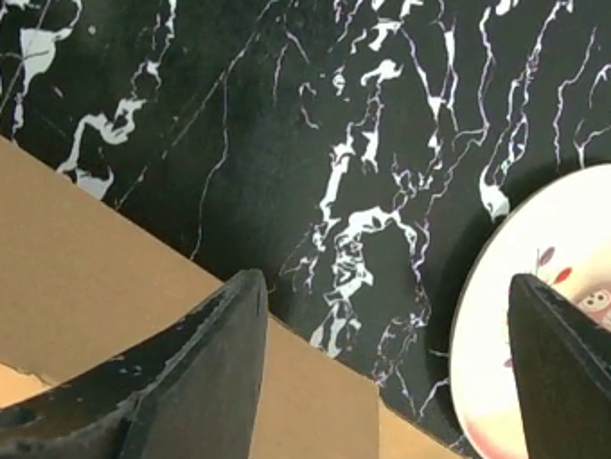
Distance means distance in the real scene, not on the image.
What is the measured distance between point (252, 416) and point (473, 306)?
11.04 inches

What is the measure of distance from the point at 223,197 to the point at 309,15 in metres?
0.10

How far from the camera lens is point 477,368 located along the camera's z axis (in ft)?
1.34

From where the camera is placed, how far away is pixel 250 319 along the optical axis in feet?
0.44

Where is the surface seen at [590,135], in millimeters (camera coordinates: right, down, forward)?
(172, -57, 407)

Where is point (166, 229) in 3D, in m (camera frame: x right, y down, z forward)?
(-0.063, 0.000, 0.335)

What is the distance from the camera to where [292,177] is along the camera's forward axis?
0.35 m

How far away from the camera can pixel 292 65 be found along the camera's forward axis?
33.5 centimetres

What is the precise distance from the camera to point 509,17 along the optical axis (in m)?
0.37

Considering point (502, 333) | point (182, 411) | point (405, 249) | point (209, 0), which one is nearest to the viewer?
point (182, 411)

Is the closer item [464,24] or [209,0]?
[209,0]

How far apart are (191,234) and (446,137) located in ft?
0.47

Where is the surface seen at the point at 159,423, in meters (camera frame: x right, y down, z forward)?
(-0.017, 0.022, 0.085)

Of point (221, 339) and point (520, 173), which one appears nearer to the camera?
point (221, 339)

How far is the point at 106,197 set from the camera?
12.68 inches

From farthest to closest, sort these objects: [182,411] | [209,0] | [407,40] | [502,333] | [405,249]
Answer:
[502,333] → [405,249] → [407,40] → [209,0] → [182,411]

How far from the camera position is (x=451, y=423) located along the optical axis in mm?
427

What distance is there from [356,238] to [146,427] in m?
0.29

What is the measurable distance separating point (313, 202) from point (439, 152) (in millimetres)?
75

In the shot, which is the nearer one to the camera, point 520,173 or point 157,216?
point 157,216

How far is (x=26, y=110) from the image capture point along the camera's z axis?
0.30 meters

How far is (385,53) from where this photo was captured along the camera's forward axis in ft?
1.15

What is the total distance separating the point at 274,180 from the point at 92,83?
0.304 ft
